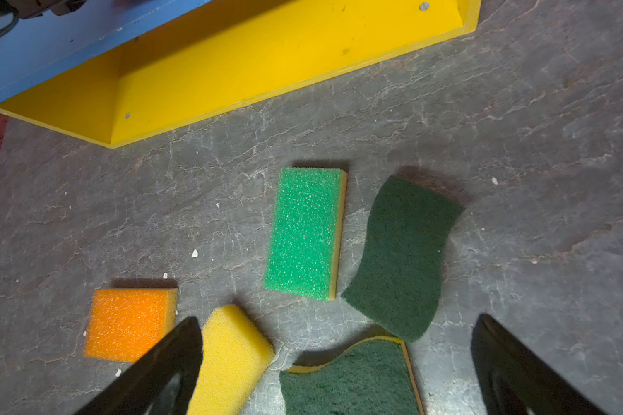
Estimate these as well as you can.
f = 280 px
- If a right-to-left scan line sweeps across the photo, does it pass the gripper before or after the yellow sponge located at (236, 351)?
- before
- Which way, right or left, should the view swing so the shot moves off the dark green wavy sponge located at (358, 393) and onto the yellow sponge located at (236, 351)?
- left
